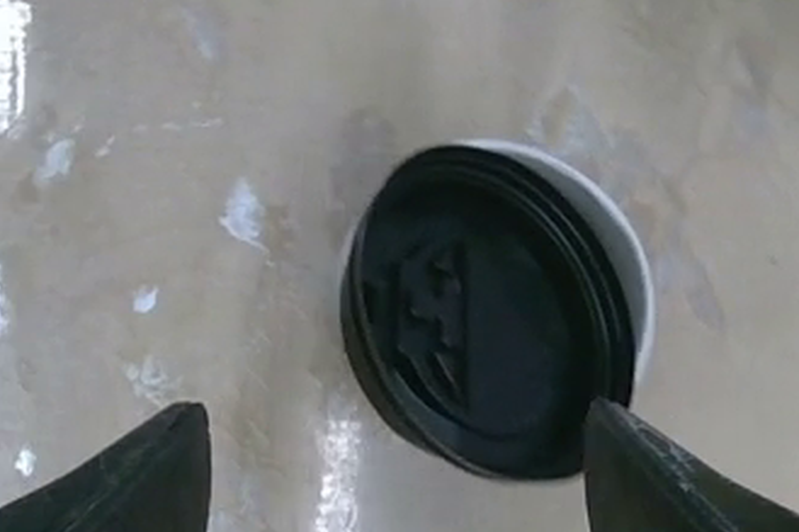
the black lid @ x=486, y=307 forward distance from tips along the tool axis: 8.2 centimeters
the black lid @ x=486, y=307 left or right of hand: right
